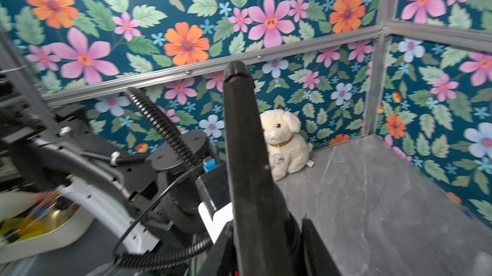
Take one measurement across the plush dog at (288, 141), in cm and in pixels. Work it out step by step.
Real size ≈ 21.1 cm
Endpoints: (282, 109), (294, 172)
Apparent size = √((294 − 282)² + (172 − 109)²) = 64 px
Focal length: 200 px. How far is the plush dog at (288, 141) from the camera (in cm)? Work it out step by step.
Depth = focal length × real size ÷ apparent size = 200 × 21.1 ÷ 64 = 65.9 cm
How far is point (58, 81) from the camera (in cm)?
51.9
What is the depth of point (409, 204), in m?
0.56
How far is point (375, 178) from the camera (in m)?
0.65
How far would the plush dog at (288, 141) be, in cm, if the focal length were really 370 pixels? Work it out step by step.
Depth = focal length × real size ÷ apparent size = 370 × 21.1 ÷ 64 = 122.0 cm
